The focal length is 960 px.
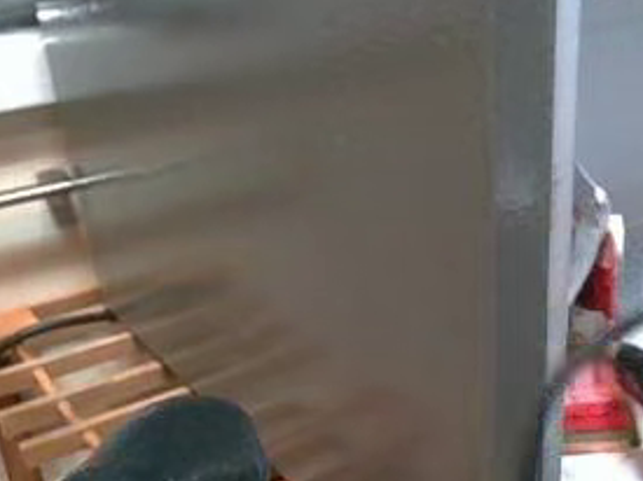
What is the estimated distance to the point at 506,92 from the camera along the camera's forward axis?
0.249 metres

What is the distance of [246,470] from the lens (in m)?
0.092

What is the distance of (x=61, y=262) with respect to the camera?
66.7 cm

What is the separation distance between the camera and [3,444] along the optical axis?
656 mm

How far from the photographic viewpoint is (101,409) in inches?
22.02

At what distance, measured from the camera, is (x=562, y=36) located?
248 millimetres

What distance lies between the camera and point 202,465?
83mm

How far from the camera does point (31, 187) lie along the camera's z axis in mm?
637

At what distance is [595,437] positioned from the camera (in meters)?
0.410

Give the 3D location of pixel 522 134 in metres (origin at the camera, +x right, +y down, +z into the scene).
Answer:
(0.054, -0.028, 0.254)

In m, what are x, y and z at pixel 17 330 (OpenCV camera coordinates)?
(-0.190, 0.060, 0.633)

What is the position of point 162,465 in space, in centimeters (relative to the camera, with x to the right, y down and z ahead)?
(-1.3, 1.9, 8.0)
